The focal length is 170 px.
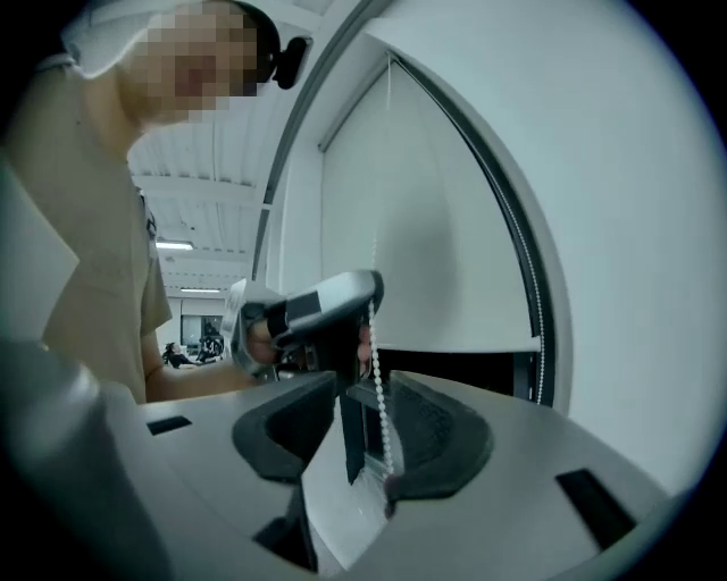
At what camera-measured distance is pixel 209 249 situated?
2.671 meters

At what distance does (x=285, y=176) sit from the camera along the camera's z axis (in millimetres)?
1310

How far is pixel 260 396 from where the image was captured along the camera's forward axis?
65 millimetres

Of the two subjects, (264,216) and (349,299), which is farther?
(264,216)

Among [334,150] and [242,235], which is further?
[242,235]

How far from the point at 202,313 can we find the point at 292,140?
7009 mm

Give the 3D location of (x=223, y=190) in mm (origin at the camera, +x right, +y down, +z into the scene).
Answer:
(-1490, -1056, 1422)

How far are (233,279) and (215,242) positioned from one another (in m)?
2.486

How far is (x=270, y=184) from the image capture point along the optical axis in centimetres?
159.0

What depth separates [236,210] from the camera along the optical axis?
1922mm

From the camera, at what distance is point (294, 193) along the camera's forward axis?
2.762ft

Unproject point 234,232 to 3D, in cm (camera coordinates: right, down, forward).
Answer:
(-205.4, -89.9, 237.1)

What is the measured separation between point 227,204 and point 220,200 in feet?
1.449

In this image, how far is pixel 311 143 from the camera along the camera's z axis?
99.4 centimetres

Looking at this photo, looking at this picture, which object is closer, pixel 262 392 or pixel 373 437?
pixel 262 392

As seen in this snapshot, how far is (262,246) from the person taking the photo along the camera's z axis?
2.596 meters

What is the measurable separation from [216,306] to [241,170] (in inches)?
242.14
